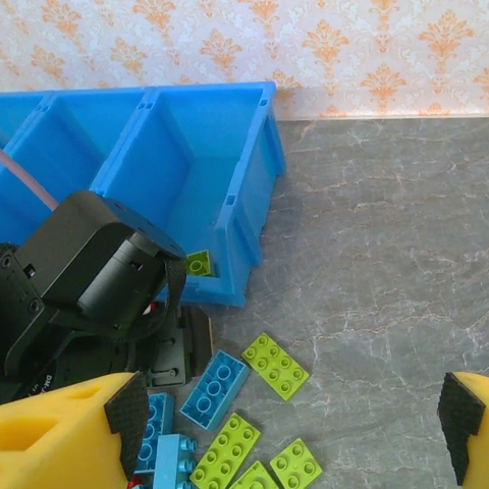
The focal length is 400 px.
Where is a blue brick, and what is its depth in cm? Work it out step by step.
Pixel: (224, 376)
Opposite edges: (199, 381), (233, 401)
Size in the image = √((233 − 199)² + (401 − 381)²) = 39 px
True size ≈ 3.7 cm
Distance = focal length × true size / size in the image = 400 × 3.7 / 39 = 37.9 cm
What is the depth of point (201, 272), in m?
0.433
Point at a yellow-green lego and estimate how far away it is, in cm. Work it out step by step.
Pixel: (268, 359)
Opposite edges: (252, 343), (298, 388)
Size in the image = √((298 − 252)² + (388 − 343)²) = 64 px
True size ≈ 6.3 cm
Distance = focal length × true size / size in the image = 400 × 6.3 / 64 = 39.4 cm
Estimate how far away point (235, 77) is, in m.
0.568
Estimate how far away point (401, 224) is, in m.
0.449
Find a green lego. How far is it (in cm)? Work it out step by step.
Pixel: (218, 466)
Opposite edges: (211, 446), (240, 466)
Size in the image = √((240 − 211)² + (466 − 446)²) = 35 px
True size ≈ 3.1 cm
Distance = focal length × true size / size in the image = 400 × 3.1 / 35 = 35.4 cm
